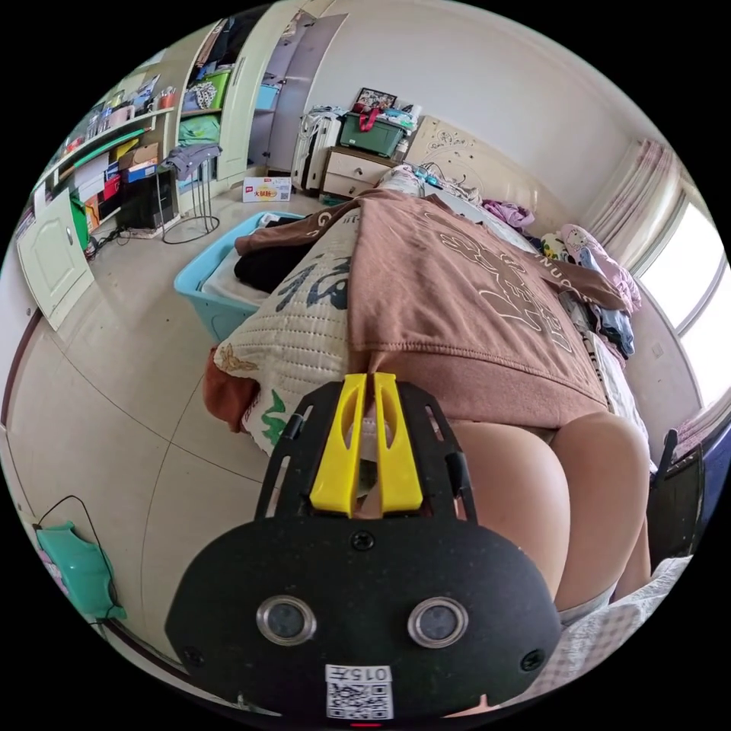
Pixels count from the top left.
- larger camera distance the spot at pixel (428,381) or the spot at pixel (269,245): The spot at pixel (269,245).
- the spot at pixel (221,289) depth value: 50.7 centimetres.
- estimated 3D distance, the spot at pixel (221,289) to the spot at pixel (403,201): 60.4 centimetres.
- the spot at pixel (428,381) to the spot at pixel (269,245) dist: 64.9 centimetres.
